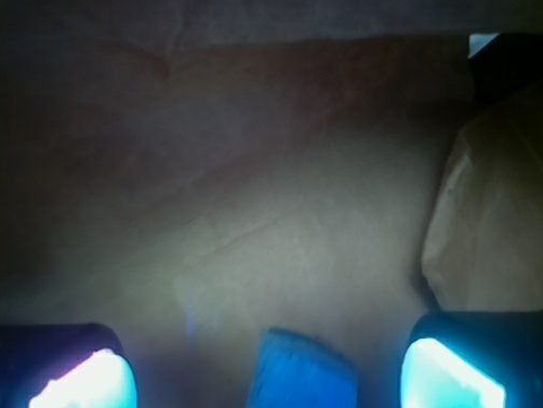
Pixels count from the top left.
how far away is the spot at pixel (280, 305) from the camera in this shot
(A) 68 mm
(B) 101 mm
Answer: B
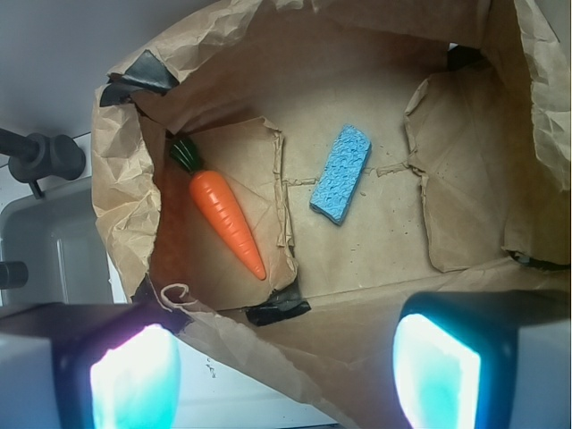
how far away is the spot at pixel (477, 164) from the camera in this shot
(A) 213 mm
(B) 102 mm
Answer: A
